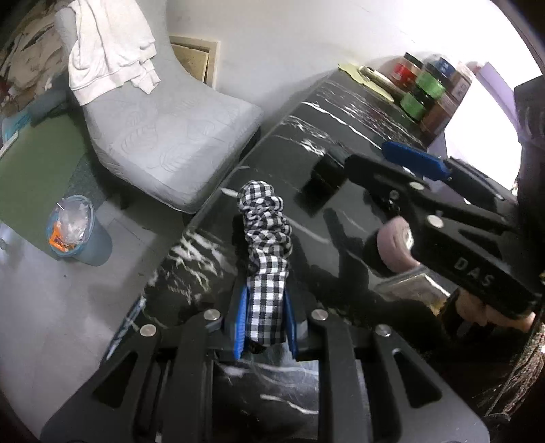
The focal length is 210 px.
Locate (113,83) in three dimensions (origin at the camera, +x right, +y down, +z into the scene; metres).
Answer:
(-0.446, -0.393, 0.392)

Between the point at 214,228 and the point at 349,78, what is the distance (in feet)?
1.531

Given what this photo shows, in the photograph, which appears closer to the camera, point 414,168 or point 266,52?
point 414,168

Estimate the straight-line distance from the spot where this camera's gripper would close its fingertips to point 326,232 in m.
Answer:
0.062

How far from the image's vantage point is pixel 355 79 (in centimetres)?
38.3

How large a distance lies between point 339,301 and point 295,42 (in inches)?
27.39

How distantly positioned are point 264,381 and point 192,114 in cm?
69.2

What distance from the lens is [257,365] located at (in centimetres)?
10.5

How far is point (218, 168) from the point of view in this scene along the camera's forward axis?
21.27 inches

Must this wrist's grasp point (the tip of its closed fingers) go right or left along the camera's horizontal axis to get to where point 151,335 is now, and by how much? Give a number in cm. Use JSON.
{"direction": "left", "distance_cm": 4.2}

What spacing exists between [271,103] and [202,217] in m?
0.701

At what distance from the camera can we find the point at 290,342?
0.074 metres

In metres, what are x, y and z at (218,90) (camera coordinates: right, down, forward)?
(-0.197, -0.535, 0.743)

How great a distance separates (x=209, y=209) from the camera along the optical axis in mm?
148

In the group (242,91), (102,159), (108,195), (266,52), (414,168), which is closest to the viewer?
(414,168)

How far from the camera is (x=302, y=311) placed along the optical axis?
82mm

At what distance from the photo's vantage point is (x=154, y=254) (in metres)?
0.811

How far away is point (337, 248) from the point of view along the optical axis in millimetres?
157

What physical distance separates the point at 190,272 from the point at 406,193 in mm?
131

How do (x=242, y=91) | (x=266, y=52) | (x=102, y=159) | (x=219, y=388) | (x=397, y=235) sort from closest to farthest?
(x=219, y=388) < (x=397, y=235) < (x=102, y=159) < (x=266, y=52) < (x=242, y=91)

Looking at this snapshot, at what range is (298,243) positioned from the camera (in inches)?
5.95

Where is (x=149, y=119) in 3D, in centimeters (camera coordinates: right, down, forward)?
(-35.3, -30.1, 51.6)

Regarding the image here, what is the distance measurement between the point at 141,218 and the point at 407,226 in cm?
100.3

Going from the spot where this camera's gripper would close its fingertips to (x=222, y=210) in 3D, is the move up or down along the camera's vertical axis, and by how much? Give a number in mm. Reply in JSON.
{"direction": "up", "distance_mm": 41}

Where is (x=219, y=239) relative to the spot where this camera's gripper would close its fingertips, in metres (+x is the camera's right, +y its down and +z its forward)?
(-0.031, -0.021, 0.008)

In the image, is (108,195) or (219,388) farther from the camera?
(108,195)
